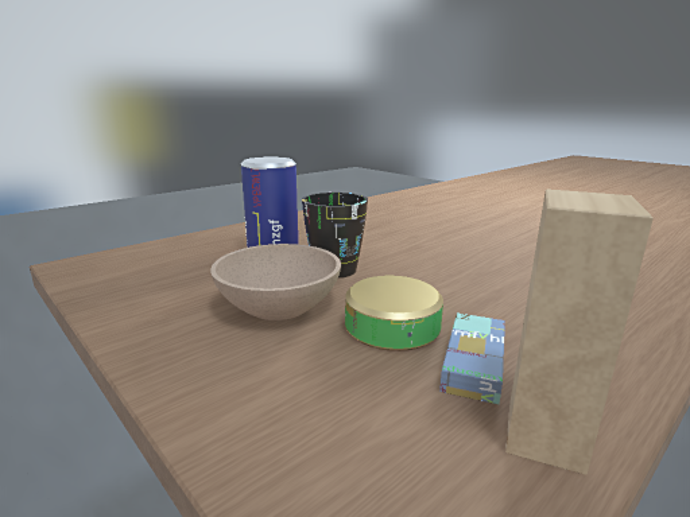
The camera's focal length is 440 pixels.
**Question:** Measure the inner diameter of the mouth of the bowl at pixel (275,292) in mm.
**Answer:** 113

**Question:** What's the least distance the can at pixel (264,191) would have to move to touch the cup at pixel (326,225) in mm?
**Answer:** 27

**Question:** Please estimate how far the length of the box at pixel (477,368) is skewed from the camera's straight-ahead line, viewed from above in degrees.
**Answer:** 20

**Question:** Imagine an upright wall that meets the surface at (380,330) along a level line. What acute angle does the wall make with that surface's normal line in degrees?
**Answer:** 90

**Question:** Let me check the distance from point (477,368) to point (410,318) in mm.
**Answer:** 65

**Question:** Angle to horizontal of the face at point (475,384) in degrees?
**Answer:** 88

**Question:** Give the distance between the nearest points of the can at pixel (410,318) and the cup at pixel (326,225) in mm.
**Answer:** 75

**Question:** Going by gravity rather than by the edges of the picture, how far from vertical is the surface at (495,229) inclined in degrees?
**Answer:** 90

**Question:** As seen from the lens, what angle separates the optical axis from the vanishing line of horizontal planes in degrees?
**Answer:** 20

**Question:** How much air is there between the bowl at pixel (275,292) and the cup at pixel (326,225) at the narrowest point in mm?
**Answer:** 18

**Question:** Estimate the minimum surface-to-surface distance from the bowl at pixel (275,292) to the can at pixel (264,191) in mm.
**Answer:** 60

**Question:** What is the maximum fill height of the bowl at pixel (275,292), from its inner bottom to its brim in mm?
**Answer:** 43

